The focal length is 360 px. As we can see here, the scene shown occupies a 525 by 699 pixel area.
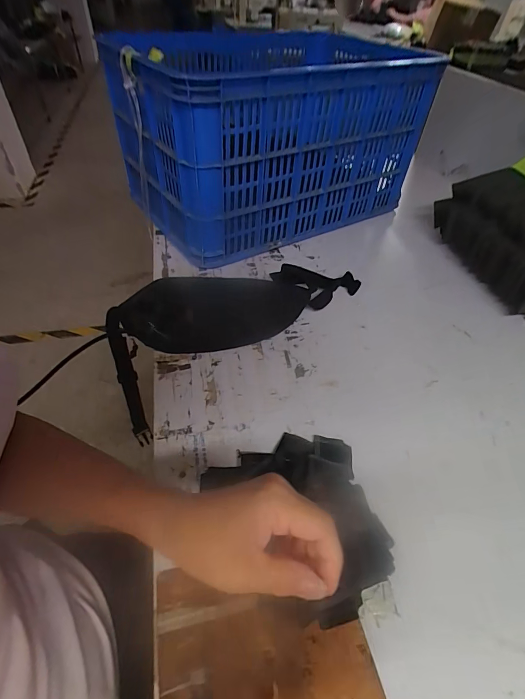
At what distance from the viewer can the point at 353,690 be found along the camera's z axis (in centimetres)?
29.5

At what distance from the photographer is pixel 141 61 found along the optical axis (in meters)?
0.568

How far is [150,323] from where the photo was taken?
1.697ft

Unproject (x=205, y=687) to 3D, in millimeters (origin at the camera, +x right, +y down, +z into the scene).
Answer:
(-46, 276, 295)

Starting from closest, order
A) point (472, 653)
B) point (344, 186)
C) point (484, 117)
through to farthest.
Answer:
point (472, 653) → point (344, 186) → point (484, 117)

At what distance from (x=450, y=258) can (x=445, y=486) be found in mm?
554

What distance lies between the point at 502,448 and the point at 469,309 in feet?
0.973

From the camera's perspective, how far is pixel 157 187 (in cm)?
74.2

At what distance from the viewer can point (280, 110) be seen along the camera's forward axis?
605 mm

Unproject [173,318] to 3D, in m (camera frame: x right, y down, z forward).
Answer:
(-0.127, -0.045, 0.520)

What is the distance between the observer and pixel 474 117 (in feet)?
3.384

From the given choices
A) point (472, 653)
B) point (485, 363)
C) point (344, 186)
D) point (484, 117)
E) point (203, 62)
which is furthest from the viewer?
point (484, 117)

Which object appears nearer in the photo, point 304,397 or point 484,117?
point 304,397

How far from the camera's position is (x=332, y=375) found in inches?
21.44

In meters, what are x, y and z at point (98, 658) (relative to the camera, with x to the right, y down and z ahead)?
(-0.140, 0.264, 0.309)

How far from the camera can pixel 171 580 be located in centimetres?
34.6

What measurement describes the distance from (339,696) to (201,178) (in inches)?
26.32

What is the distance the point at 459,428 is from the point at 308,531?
362 mm

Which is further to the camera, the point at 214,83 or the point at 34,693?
the point at 214,83

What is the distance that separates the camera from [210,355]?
566 millimetres

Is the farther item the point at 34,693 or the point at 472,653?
the point at 472,653

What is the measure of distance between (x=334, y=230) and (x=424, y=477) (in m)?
0.611

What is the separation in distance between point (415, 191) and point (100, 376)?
1.375 metres
